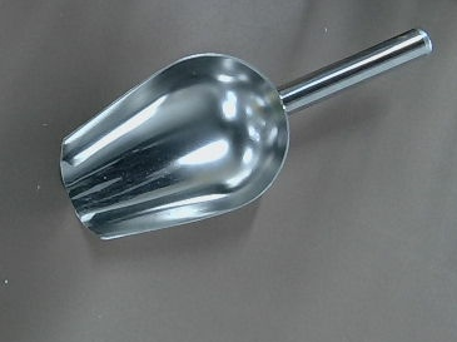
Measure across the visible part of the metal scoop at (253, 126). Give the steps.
Actual size ≈ 8.2 cm
Edges: (213, 54), (279, 172)
Size in pixels = sqrt((279 - 213)^2 + (172 - 54)^2) = 135 px
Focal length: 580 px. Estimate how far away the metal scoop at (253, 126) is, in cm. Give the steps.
Depth = focal length * actual size / size in pixels = 580 * 8.2 / 135 = 35.2 cm
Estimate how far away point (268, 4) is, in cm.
40.4
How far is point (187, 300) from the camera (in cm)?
37.5
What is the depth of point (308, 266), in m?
0.380
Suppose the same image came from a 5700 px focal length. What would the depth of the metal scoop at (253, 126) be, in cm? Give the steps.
Depth = focal length * actual size / size in pixels = 5700 * 8.2 / 135 = 346.2 cm
